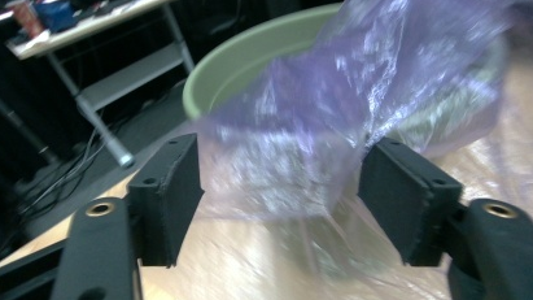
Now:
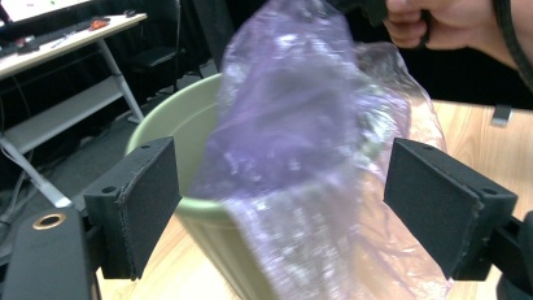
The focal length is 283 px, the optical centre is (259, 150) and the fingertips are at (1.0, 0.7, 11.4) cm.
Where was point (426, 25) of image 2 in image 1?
out of view
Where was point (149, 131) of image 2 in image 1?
[201, 84]
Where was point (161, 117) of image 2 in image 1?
[212, 69]
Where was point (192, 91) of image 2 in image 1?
[246, 41]
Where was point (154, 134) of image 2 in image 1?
[206, 87]
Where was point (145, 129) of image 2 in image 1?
[197, 81]
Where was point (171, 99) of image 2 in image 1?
[224, 49]
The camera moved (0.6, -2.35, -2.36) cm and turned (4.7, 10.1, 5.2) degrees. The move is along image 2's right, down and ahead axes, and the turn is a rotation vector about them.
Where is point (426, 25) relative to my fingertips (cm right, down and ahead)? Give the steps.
In image 1: out of view, so can't triangulate
Depth by eye ≈ 27.9 cm
Right of the camera ≈ 16.7 cm
Down from the camera ≈ -12.5 cm
Offset = (right, down, depth) - fingertips = (16.7, -12.5, 27.9) - (1.0, 0.7, 11.4) = (15.7, -13.2, 16.5) cm
Would closing now pinch that exact spot? no
